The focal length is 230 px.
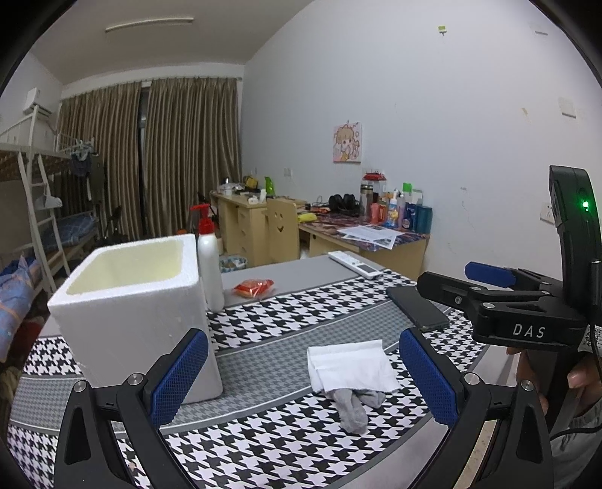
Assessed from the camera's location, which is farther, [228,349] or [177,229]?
[177,229]

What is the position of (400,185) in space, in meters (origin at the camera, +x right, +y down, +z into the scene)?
(0.580, -0.458, 1.249)

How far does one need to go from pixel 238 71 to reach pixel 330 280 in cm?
430.0

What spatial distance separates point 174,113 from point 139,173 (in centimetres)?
111.6

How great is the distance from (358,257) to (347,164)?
3.676ft

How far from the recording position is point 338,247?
0.971 m

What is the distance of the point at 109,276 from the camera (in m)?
0.253

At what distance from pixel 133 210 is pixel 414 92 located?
3823 millimetres

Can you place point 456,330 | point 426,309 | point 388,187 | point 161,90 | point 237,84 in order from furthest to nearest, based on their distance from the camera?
point 237,84 → point 161,90 → point 388,187 → point 426,309 → point 456,330

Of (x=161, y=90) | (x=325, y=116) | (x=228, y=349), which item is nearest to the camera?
(x=228, y=349)

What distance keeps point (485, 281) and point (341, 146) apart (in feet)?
5.474

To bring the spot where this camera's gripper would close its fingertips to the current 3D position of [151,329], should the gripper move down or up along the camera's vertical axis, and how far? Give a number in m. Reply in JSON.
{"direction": "down", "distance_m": 0.027}

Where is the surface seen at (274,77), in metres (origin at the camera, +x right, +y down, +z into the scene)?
(-0.351, -2.298, 2.196)

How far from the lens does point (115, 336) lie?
0.509 ft

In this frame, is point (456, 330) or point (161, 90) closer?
point (456, 330)

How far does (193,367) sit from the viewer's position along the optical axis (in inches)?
3.48

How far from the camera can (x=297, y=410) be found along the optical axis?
232mm

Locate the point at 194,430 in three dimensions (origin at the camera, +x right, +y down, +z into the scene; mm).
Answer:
(-121, 188, 187)

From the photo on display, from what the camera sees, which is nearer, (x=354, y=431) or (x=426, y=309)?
(x=354, y=431)

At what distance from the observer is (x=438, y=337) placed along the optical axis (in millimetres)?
351

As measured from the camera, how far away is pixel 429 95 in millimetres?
900

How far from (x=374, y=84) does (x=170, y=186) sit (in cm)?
320.1

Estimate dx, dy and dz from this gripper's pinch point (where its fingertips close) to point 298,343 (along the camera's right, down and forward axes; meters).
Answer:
(-0.006, 0.094, 0.218)

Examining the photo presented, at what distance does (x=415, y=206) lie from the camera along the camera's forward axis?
113.1cm

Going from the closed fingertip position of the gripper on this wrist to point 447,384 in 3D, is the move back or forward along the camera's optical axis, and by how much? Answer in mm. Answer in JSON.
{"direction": "back", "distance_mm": 67}

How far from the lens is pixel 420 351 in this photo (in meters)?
0.086

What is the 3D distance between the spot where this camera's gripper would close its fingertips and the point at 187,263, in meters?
0.153
